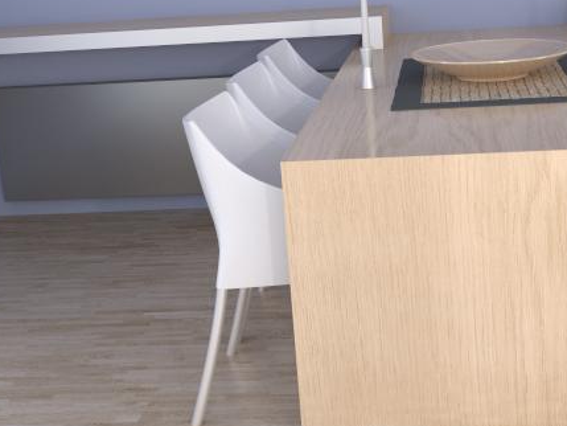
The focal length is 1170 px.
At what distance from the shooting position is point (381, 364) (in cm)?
277

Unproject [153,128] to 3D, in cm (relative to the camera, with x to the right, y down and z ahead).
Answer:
(-55, -36, 506)

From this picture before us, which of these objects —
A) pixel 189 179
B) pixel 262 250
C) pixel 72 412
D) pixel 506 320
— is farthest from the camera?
pixel 189 179

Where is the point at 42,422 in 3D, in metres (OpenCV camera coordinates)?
(-0.64, 0.56, 3.14)

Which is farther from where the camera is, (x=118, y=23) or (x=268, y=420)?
(x=118, y=23)

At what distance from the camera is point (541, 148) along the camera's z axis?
2603 mm

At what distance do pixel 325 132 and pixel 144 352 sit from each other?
3.34 feet

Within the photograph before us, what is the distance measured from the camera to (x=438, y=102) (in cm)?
324

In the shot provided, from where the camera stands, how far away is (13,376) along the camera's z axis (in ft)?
11.4

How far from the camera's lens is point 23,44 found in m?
4.65

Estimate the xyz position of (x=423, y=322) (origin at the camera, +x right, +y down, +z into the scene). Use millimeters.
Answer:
(328, 255, 2730)

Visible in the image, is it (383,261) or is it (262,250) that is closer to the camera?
(383,261)

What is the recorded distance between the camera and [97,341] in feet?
12.1

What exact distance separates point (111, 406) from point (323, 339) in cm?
74

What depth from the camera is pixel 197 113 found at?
313cm

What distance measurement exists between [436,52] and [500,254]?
1245 millimetres

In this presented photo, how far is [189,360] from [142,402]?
11.9 inches

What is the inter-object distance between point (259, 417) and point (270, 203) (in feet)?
1.93

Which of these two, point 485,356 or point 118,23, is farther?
point 118,23

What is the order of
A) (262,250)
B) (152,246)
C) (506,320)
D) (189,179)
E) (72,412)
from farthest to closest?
(189,179), (152,246), (72,412), (262,250), (506,320)

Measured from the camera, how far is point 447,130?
9.44ft

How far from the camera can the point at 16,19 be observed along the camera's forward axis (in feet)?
16.7

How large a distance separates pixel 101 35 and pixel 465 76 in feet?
5.53
